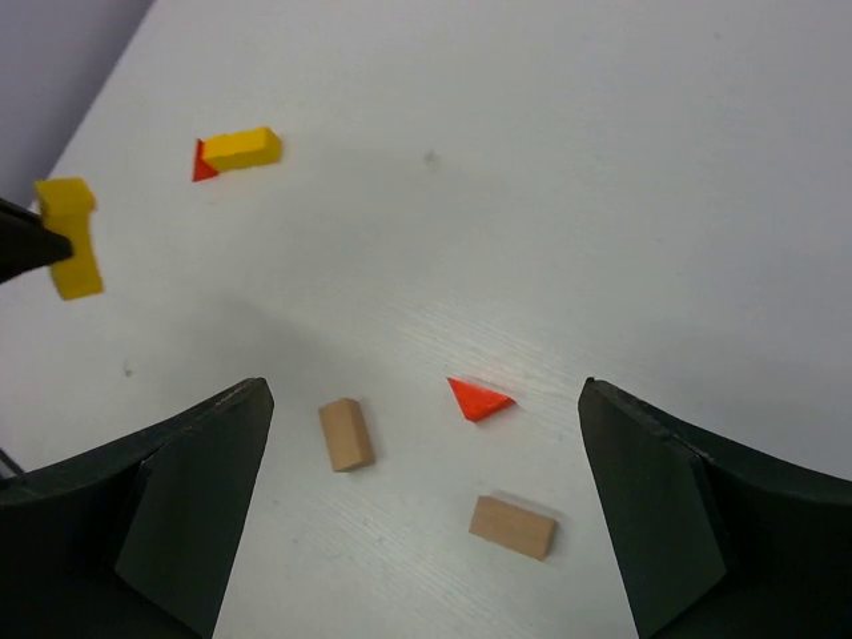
In the image, should the small red block at (477, 402) move up or down to reach the yellow block at (67, 200)? -> up
Please indicate whether the small red block at (477, 402) is to the right or left of the gripper jaws in the image. -> right
Looking at the picture, is the yellow block at (67, 200) to the right or to the left of the fingertips? -> left
